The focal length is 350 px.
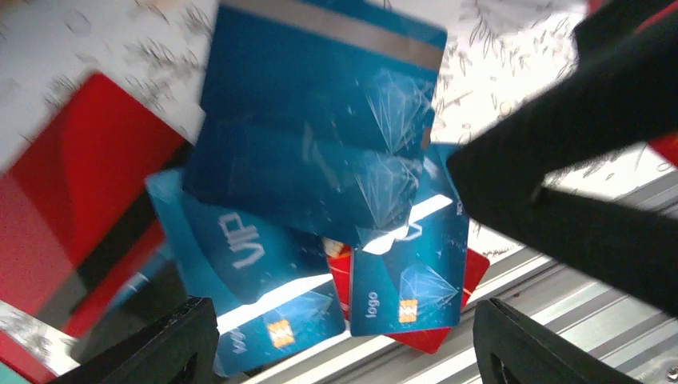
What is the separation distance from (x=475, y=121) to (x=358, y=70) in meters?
0.06

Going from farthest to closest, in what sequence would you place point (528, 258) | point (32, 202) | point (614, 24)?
point (528, 258)
point (32, 202)
point (614, 24)

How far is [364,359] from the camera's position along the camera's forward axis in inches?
6.35

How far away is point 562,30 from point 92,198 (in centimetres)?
19.9

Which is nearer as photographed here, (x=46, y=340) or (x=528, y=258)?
(x=46, y=340)

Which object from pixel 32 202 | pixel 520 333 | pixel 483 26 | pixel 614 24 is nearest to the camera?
pixel 520 333

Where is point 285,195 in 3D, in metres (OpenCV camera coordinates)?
(-0.021, 0.002, 0.133)

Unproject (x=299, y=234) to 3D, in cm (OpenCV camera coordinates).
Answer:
(-1.6, 1.7, 13.8)

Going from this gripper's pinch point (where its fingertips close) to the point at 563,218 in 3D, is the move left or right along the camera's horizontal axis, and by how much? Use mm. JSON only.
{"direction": "right", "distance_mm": 31}

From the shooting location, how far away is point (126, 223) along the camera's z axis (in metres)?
0.13

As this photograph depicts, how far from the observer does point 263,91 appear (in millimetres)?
125

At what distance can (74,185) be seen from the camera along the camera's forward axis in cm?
12.0

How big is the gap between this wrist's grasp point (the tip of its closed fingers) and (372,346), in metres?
0.08

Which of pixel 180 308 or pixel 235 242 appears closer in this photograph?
pixel 180 308

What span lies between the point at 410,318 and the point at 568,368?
0.335ft

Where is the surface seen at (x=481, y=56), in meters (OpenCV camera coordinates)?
(0.058, -0.056, 0.142)

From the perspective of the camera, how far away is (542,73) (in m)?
0.15

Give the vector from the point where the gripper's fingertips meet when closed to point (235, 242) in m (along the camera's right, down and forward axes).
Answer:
(-0.042, -0.015, 0.038)

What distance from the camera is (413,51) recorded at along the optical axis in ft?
0.44

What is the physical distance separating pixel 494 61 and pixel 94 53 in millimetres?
150

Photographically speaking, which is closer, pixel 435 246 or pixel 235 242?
pixel 235 242

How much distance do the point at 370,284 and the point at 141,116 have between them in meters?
0.11

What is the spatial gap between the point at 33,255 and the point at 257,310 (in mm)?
82

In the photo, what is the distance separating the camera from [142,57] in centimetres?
11.8

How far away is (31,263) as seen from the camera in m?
0.12

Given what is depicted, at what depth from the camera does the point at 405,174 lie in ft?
0.47

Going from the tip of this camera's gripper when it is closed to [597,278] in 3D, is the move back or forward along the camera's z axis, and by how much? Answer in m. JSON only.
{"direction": "back", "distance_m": 0.045}
